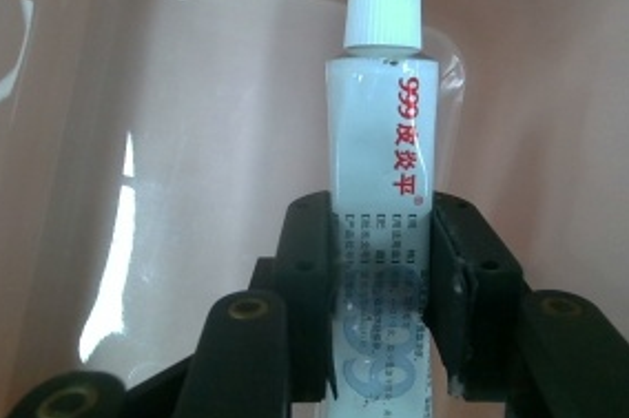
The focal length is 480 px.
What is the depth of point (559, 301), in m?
0.074
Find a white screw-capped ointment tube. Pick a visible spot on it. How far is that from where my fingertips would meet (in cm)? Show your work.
Where the fingertips would meet: pixel (373, 233), depth ~ 11.4 cm
White screw-capped ointment tube: pixel (382, 82), depth ~ 9.3 cm
Forward = object depth - fingertip depth = 9.3 - 11.4 = -2.1 cm
Right of the fingertips ~ 0.0 cm
Down from the fingertips ~ -3.0 cm
Straight-line distance = sqrt(forward**2 + right**2 + down**2) = sqrt((-2.1)**2 + 0.0**2 + (-3.0)**2) = 3.7 cm
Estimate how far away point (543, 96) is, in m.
0.138
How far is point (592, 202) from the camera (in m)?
0.111
